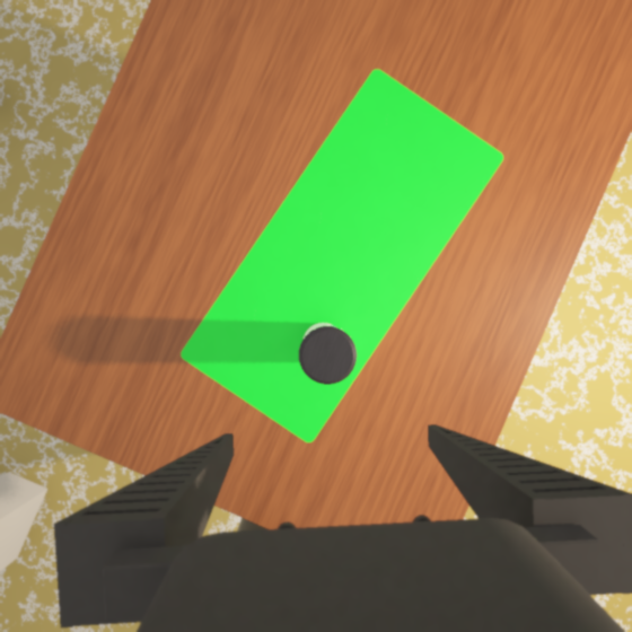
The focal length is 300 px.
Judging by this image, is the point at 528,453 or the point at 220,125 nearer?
the point at 220,125

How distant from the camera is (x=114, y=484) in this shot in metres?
1.189

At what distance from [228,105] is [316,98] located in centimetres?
11.8

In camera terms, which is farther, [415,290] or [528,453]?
[528,453]

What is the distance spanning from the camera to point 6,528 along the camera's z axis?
41.33 inches

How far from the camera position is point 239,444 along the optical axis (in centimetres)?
39.6

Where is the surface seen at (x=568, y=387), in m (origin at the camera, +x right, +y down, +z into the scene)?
(1.029, 0.292, 1.206)

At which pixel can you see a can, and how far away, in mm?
[327,354], 262 mm

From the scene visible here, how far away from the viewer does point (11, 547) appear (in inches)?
44.23

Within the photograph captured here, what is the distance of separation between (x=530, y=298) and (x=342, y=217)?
0.910 ft

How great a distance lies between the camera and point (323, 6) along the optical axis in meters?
0.398

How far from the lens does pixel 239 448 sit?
39.6cm

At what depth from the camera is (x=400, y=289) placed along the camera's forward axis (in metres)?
0.397

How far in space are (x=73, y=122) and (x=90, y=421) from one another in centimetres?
139.1

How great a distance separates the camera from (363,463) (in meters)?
0.397

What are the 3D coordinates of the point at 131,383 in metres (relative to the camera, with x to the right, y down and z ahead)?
(-0.246, 0.090, 0.395)

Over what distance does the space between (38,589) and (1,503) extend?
44.8 cm
